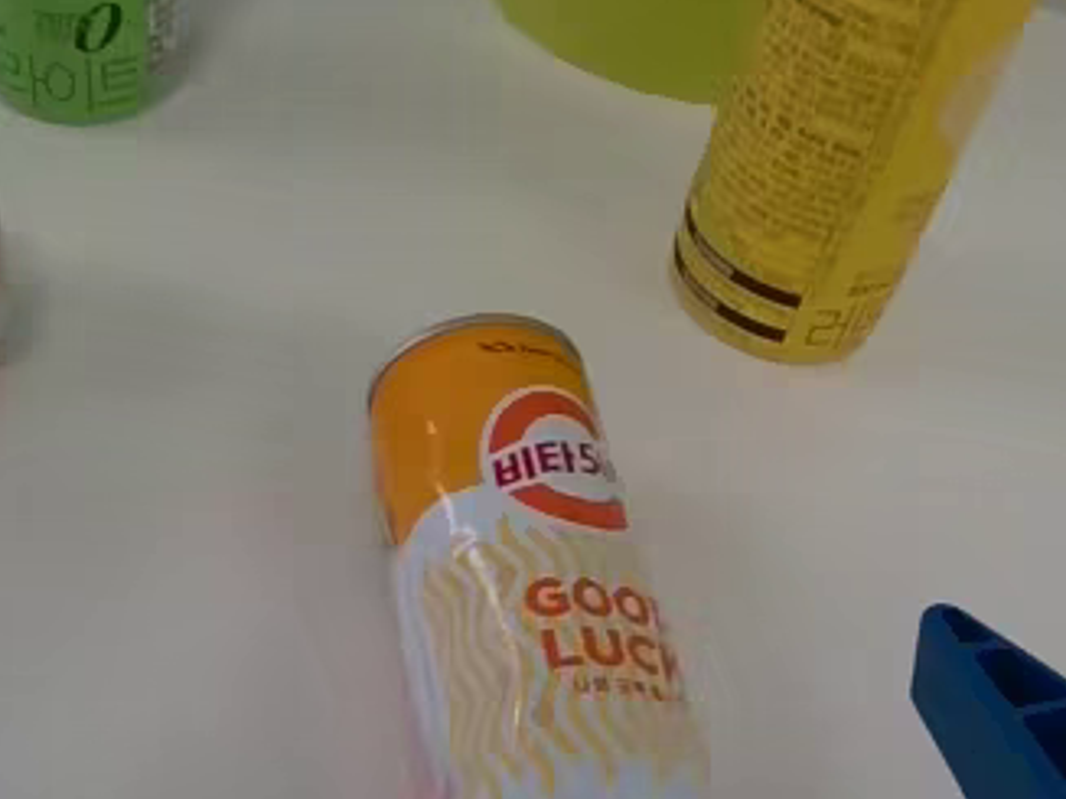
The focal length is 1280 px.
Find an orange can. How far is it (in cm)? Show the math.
Position in the image: (542, 679)
Edge pixels: (413, 697), (674, 655)
Size in the image = √((674 − 413)² + (697 − 655)²) = 264 px
Real size ≈ 4.9 cm
Distance from the camera = focal length × real size ÷ size in the image = 1280 × 4.9 ÷ 264 = 23.8 cm
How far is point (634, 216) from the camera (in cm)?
40.6
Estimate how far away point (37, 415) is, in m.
0.314
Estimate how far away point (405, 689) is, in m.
0.274
